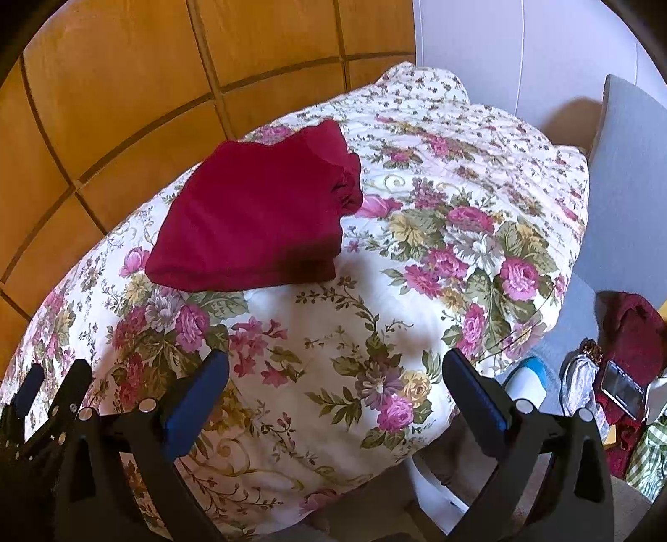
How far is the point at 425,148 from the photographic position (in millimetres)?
400

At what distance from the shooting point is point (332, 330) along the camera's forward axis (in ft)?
0.697

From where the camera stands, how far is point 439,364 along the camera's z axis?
202mm

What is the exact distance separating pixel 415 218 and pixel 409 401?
0.654 feet

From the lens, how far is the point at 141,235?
1.117 ft

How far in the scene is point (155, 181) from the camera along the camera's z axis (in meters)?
0.461

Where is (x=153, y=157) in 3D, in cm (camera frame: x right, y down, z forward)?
(-39.5, -25.4, 42.7)

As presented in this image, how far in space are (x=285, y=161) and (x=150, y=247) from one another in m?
0.247

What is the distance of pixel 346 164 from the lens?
0.249 metres

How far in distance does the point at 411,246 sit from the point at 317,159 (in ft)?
0.444

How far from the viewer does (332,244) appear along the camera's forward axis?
20.8cm

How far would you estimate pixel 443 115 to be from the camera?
1.708 ft

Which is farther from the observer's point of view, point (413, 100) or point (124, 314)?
point (413, 100)

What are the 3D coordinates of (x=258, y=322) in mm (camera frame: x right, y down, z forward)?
(-69, 46, 224)

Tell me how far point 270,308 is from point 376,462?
0.581 feet

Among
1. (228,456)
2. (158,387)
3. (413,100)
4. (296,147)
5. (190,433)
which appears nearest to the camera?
(190,433)

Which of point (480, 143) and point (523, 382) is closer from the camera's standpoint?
point (523, 382)

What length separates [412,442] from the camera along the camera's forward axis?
0.196m

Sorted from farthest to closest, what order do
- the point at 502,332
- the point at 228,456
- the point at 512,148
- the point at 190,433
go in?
the point at 512,148 > the point at 502,332 > the point at 228,456 > the point at 190,433

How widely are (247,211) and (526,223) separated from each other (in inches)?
13.08

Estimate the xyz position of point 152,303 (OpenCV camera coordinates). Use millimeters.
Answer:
(-220, 37, 255)

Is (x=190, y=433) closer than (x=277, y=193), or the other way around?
(x=190, y=433)

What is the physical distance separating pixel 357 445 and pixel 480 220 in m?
0.281
